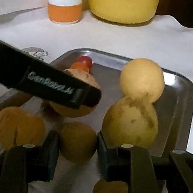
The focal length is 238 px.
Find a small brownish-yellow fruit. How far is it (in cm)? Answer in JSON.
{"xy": [77, 145], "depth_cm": 13.4}
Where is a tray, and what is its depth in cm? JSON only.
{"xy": [185, 90], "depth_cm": 30.6}
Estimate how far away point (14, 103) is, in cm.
26.9
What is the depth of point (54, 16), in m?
0.53
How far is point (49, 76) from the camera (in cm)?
13.1
